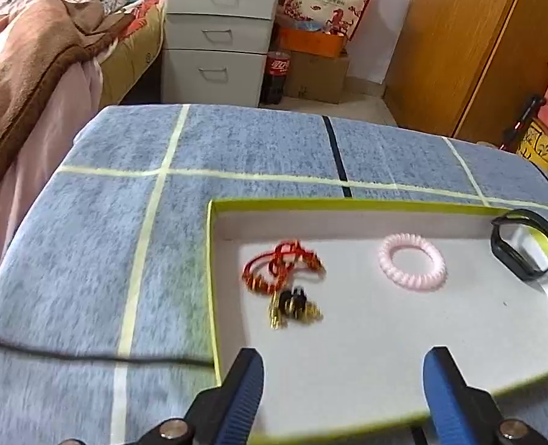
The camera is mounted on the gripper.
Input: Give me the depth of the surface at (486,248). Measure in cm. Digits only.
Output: 28.6
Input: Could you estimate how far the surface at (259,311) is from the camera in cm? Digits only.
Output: 21.6
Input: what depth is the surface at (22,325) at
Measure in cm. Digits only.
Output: 18.2
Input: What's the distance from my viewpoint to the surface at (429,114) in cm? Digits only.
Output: 125.0
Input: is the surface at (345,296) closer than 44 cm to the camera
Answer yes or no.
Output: Yes.
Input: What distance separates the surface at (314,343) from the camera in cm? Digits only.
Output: 20.4
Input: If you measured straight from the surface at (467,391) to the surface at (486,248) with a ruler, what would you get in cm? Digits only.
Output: 24.4
